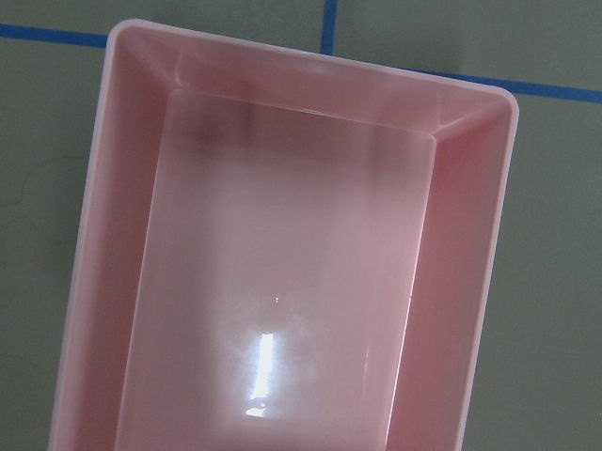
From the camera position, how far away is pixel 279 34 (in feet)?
1.157

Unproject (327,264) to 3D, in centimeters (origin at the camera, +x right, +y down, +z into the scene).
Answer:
(2.1, 3.3, 35.7)

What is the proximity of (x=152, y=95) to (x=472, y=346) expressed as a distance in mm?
277

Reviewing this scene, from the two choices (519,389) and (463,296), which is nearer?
(463,296)

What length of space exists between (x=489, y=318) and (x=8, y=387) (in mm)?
402

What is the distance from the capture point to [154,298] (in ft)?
1.157

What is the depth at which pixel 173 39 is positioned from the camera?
0.259m

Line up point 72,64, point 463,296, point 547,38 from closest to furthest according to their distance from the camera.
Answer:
point 463,296 → point 72,64 → point 547,38

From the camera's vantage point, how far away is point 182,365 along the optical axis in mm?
356

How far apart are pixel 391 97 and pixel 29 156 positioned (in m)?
0.284

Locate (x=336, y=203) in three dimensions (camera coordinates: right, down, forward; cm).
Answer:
(2.8, -1.7, 35.8)

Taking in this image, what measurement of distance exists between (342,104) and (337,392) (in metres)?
0.232

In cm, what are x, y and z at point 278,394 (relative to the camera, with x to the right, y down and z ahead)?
(-1.9, 14.0, 35.9)

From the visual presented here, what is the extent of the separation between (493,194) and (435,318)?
103 mm

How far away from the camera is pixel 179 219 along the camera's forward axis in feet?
1.153

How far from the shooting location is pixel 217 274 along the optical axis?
354mm

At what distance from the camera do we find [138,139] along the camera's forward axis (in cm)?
30.5

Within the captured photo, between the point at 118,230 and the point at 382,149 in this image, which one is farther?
the point at 382,149

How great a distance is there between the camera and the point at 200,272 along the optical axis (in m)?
0.353

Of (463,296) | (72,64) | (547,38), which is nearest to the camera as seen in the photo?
(463,296)

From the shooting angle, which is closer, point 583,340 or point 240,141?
point 240,141

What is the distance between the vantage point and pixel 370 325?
36.0 centimetres

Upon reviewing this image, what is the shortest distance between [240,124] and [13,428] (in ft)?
1.014
